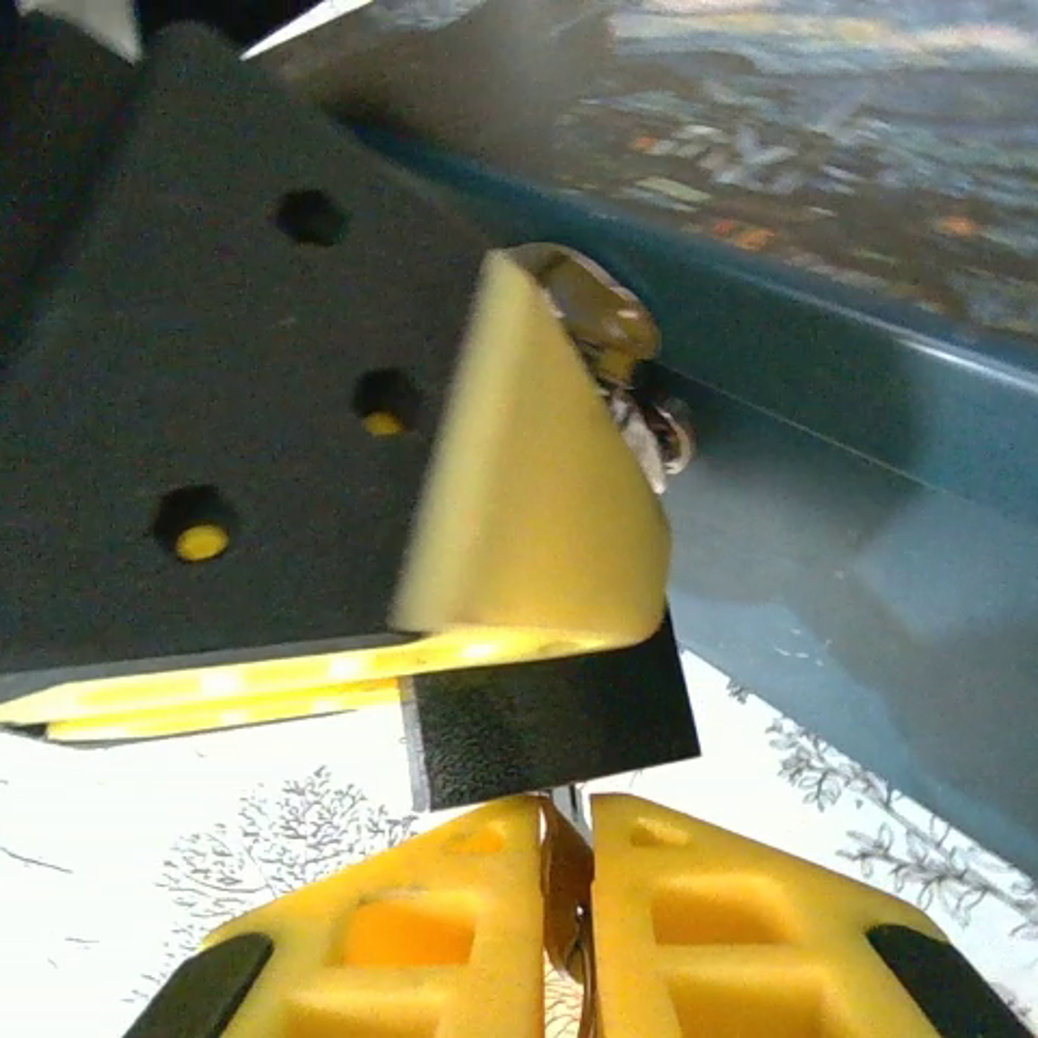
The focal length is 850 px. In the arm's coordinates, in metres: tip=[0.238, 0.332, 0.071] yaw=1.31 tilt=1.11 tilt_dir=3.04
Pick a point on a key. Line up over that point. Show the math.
Key: at (567, 876)
Where the gripper would land: (566, 840)
Error right in the image ≈ 0.003 m
Error up in the image ≈ -0.007 m
Image right, in the arm's axes = (cos(yaw), sin(yaw)) = (cos(1.31), sin(1.31)) = (0.258, 0.966)
Image up, in the arm's axes = (-sin(yaw), cos(yaw)) = (-0.966, 0.258)
Move = error right × image right + error up × image up = 0.003 × (0.258, 0.966) + (-0.007) × (-0.966, 0.258) = (0.008, 0.001) m
Target = tip + move = (0.238, 0.332) + (0.008, 0.001) = (0.246, 0.333) m
Distance to move = √(0.008² + 0.001²) = 0.008 m
Lined up to begin with (within 0.02 m)? 0.008 < 0.02, so yes
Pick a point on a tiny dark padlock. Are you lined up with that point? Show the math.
Tiny dark padlock: at (546, 727)
Where the gripper would land: (566, 840)
Error right in the image ≈ 0.002 m
Error up in the image ≈ 0.007 m
Image right, in the arm's axes = (cos(yaw), sin(yaw)) = (cos(1.31), sin(1.31)) = (0.258, 0.966)
Image up, in the arm's axes = (-sin(yaw), cos(yaw)) = (-0.966, 0.258)
Move = error right × image right + error up × image up = 0.002 × (0.258, 0.966) + 0.007 × (-0.966, 0.258) = (-0.006, 0.004) m
Target = tip + move = (0.238, 0.332) + (-0.006, 0.004) = (0.232, 0.336) m
Distance to move = √((-0.006)² + 0.004²) = 0.007 m
Lined up (within 0.02 m)? 0.007 < 0.02, so yes
